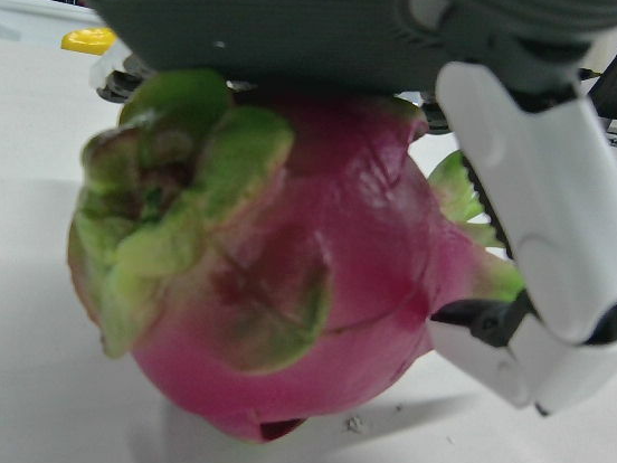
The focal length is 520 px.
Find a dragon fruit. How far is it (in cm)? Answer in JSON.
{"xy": [266, 248], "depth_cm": 11.0}
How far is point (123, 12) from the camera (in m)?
0.086
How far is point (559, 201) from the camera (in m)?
0.076
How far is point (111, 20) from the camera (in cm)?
9.0
